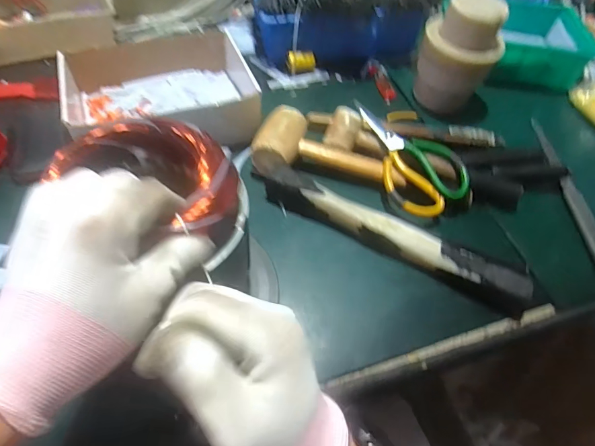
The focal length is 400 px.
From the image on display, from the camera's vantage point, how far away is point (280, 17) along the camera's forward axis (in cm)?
64.3

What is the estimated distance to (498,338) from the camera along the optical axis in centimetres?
42.8

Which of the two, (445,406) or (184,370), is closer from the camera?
(184,370)

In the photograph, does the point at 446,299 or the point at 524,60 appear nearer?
the point at 446,299

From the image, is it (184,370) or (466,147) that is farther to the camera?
(466,147)

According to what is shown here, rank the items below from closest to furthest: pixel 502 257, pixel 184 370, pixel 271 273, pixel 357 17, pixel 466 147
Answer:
pixel 184 370 < pixel 271 273 < pixel 502 257 < pixel 466 147 < pixel 357 17

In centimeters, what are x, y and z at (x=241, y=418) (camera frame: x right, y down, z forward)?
(-2.6, 8.8, 17.9)

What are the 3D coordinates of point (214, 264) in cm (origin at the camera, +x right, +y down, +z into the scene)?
(-6.1, 3.1, 29.2)

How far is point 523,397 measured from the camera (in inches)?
38.15

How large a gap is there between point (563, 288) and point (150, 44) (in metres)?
0.662

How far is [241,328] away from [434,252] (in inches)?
12.16

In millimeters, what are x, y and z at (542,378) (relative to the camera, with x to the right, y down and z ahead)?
(577, 366, 930)

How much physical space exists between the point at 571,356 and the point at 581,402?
3.78 inches

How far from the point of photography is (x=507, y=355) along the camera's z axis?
1.005 m

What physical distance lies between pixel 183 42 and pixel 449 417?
761mm

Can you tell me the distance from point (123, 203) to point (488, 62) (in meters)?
0.558

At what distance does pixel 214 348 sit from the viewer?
0.185m

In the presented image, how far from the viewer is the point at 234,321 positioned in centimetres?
19.1

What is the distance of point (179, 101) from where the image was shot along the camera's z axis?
59.4cm

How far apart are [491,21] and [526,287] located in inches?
14.09

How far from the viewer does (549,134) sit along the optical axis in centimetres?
70.1

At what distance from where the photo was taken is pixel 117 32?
0.764 metres

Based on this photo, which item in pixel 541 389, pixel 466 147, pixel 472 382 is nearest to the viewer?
pixel 466 147
